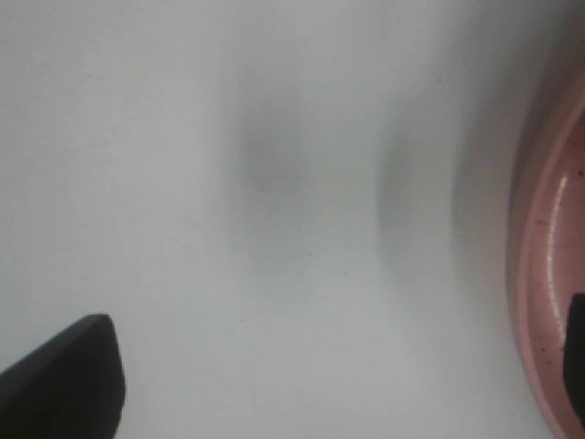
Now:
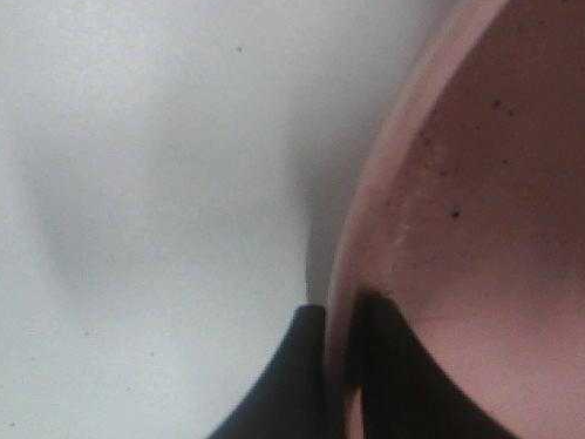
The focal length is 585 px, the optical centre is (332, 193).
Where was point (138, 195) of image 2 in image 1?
[372, 171]
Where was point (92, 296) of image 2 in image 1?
[329, 234]
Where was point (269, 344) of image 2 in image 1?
[428, 281]
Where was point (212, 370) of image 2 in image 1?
[389, 296]
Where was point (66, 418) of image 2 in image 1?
[290, 323]
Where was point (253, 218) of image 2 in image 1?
[434, 192]
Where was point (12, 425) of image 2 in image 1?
[254, 326]
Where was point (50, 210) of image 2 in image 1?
[321, 176]
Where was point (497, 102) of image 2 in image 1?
[584, 131]
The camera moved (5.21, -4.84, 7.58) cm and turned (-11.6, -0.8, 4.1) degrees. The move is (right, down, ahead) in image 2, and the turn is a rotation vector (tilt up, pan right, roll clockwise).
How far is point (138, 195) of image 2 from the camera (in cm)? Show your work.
Match in image 1: (372, 171)
Lens distortion: small
With the camera's turn undone = (372, 171) rotated by (11.6, 0.8, -4.1) degrees = (375, 47)
Shift in x = 375 - 138 = 237 px
Pixels from centre = 375 - 332 = 43 px
Depth = (focal length · move right - pixels from centre · move ahead) / shift = (585 · 5.21 - 43 · 7.58) / 237 = (3047.85 - 325.94) / 237 = 2721.91 / 237 = 11.5 cm
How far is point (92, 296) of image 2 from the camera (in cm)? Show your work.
Match in image 1: (329, 234)
Lens distortion: small
With the camera's turn undone = (329, 234) rotated by (11.6, 0.8, -4.1) degrees = (336, 115)
Shift in x = 336 - 92 = 244 px
Pixels from centre = 336 - 332 = 4 px
Depth = (focal length · move right - pixels from centre · move ahead) / shift = (585 · 5.21 - 4 · 7.58) / 244 = (3047.85 - 30.32) / 244 = 3017.53 / 244 = 12.4 cm
